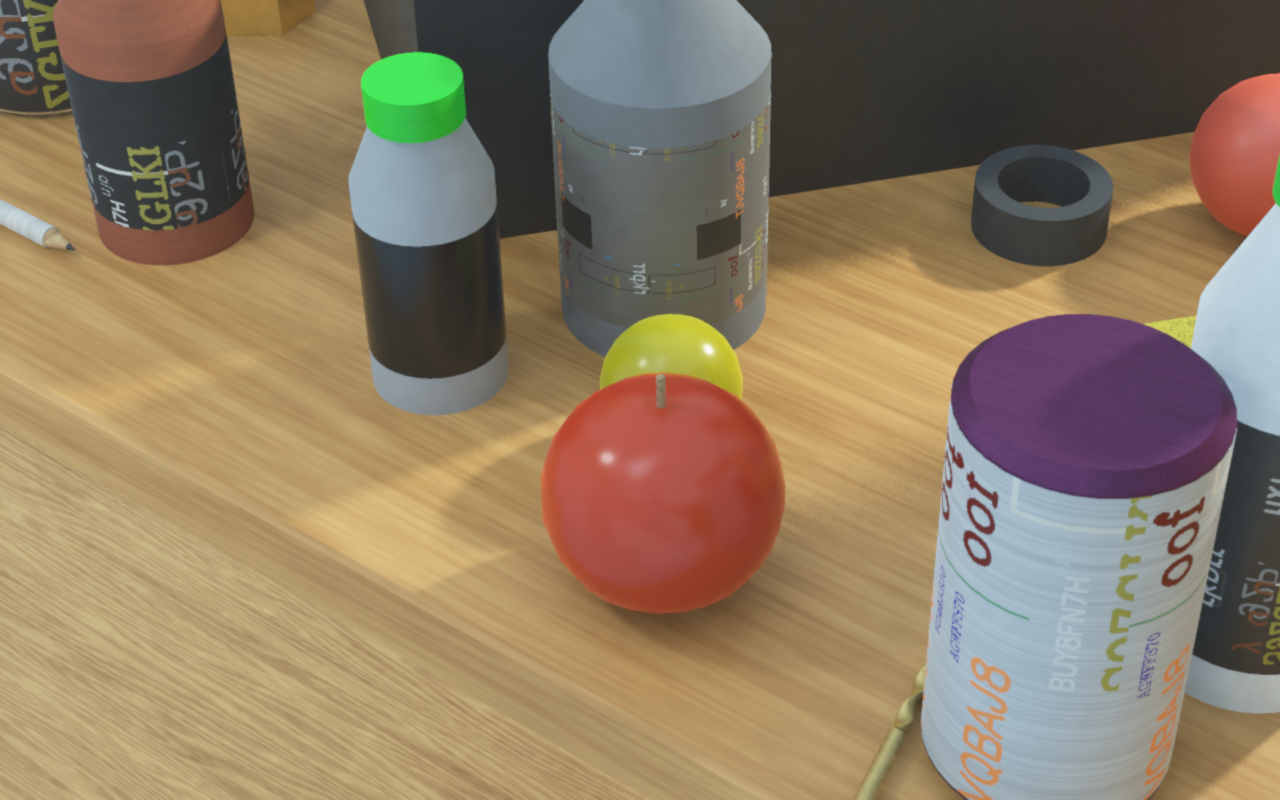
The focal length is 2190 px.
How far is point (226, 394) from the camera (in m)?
0.708
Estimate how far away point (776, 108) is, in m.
0.767
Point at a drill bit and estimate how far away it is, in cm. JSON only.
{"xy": [891, 743], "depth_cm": 57.9}
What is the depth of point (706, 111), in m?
0.656
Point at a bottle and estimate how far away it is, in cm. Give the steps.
Pixel: (427, 240)
Opposite edges: (407, 53), (448, 413)
Apparent size = √((448 − 407)² + (413 − 53)²) = 362 px
Real size ≈ 11.7 cm
Distance from the camera = focal length × real size ÷ apparent size = 2190 × 11.7 ÷ 362 = 70.8 cm
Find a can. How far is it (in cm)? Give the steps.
Pixel: (1072, 558)
Opposite edges: (937, 548), (1207, 573)
Apparent size = √((1207 − 937)² + (573 − 548)²) = 271 px
Real size ≈ 6.4 cm
Distance from the camera = focal length × real size ÷ apparent size = 2190 × 6.4 ÷ 271 = 51.7 cm
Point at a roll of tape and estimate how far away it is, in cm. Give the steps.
Pixel: (1039, 225)
Opposite edges: (973, 198), (1109, 213)
Apparent size = √((1109 − 973)² + (213 − 198)²) = 137 px
Real size ≈ 4.6 cm
Distance from the camera = focal length × real size ÷ apparent size = 2190 × 4.6 ÷ 137 = 73.5 cm
